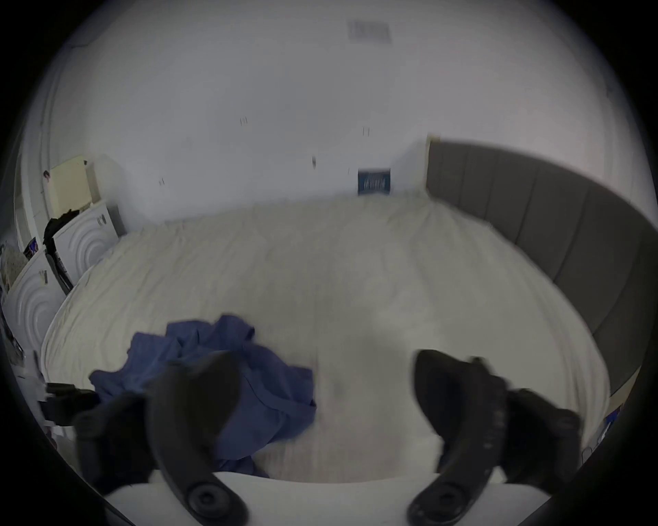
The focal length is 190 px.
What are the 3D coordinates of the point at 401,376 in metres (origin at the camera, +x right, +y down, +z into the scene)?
(0.095, 0.148, 0.217)

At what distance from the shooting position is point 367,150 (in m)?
0.87

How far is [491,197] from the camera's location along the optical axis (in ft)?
1.41

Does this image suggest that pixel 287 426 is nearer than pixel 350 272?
Yes

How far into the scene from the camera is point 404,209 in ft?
2.20

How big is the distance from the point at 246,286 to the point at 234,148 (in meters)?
0.84

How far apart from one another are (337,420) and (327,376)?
0.06 meters

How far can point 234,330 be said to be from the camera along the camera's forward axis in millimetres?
280

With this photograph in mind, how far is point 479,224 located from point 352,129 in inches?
28.48

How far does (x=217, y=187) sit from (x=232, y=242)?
61.1 centimetres

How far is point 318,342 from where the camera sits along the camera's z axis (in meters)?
0.27

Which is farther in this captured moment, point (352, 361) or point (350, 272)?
point (350, 272)

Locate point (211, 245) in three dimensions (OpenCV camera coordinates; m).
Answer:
(-0.383, -0.060, 0.558)

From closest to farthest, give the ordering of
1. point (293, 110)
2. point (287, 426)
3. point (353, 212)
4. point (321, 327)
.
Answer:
1. point (287, 426)
2. point (321, 327)
3. point (353, 212)
4. point (293, 110)

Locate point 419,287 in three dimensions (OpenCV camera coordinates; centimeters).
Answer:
(17.0, 4.4, 34.1)

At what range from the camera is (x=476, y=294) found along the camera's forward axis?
298 millimetres

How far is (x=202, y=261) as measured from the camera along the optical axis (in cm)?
47.4

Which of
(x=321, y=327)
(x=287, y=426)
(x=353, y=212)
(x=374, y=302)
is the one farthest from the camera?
(x=353, y=212)

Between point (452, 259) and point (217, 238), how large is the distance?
707mm

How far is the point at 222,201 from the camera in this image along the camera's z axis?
0.97m

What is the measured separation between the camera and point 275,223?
0.66m

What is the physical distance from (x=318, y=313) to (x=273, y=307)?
83mm

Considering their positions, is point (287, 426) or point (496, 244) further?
point (496, 244)
